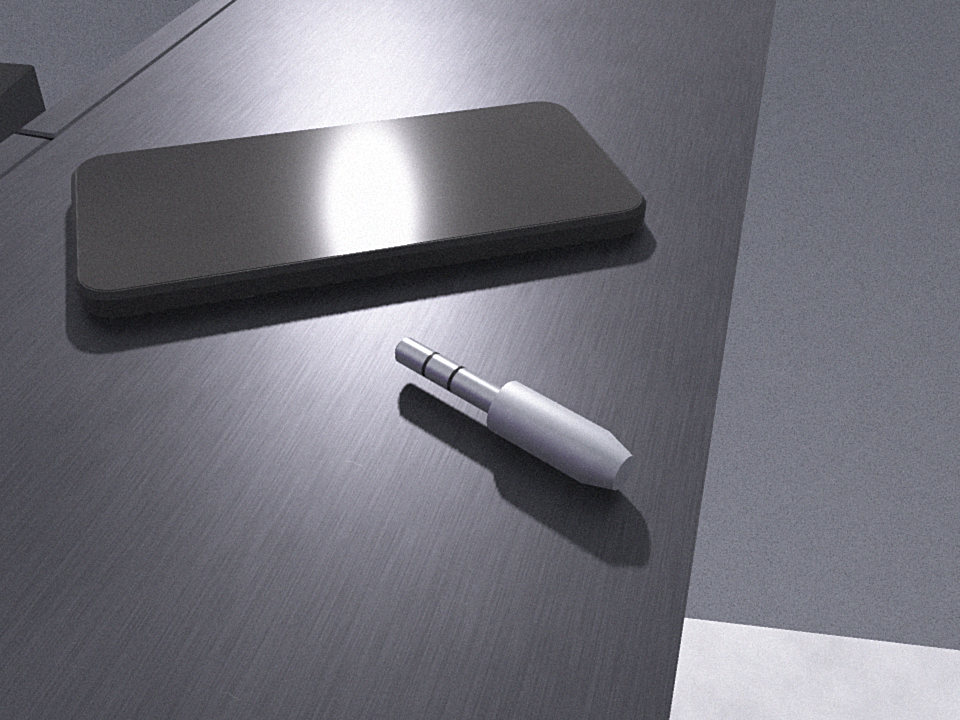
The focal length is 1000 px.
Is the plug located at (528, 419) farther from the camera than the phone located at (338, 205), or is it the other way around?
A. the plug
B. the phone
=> B. the phone
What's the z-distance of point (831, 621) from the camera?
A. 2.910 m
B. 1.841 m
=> B. 1.841 m
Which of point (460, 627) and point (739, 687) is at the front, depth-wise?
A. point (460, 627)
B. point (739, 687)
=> A. point (460, 627)
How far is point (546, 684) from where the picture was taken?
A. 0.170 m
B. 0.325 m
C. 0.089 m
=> A. 0.170 m
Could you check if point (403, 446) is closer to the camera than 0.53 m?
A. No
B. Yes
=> B. Yes
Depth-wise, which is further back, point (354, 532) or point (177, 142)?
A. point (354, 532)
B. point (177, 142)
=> B. point (177, 142)
